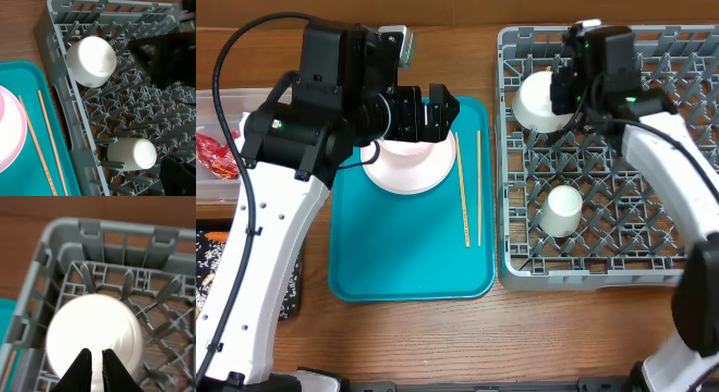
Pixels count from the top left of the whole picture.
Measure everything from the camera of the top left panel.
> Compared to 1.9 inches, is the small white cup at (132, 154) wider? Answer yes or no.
yes
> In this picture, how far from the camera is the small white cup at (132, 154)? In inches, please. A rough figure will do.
approximately 13 inches
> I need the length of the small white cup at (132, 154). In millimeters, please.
approximately 104 millimeters
